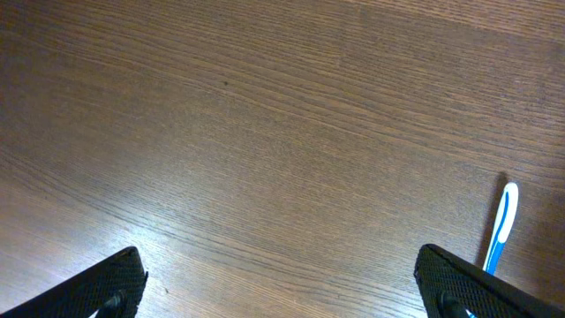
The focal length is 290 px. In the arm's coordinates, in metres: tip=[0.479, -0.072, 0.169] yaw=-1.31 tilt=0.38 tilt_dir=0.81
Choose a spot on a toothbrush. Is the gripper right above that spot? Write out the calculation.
Toothbrush: at (508, 201)
Going straight down, the gripper lands at: (321, 171)
Error right in the image ~ 0.153 m
Error up in the image ~ -0.017 m
Image right, in the arm's axes = (cos(yaw), sin(yaw)) = (cos(-1.31), sin(-1.31)) = (0.258, -0.966)
Image up, in the arm's axes = (-sin(yaw), cos(yaw)) = (0.966, 0.258)
Move = error right * image right + error up * image up = 0.153 * (0.258, -0.966) + (-0.017) * (0.966, 0.258) = (0.023, -0.152) m
Target = tip + move = (0.479, -0.072) + (0.023, -0.152) = (0.502, -0.224) m
Distance to move = sqrt(0.023**2 + (-0.152)**2) = 0.154 m
Lined up (within 0.02 m)? 0.154 >= 0.02, so no
